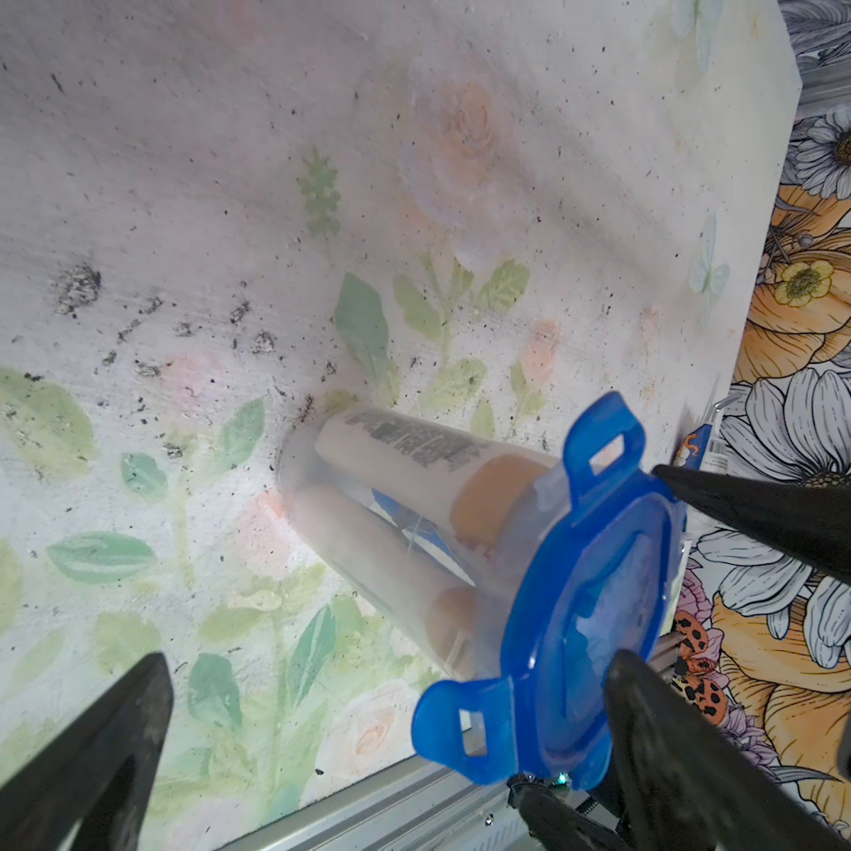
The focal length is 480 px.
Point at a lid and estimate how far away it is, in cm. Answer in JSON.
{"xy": [591, 601], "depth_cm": 13.4}
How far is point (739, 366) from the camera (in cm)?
69.8
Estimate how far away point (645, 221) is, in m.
0.418
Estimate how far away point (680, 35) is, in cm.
40.4
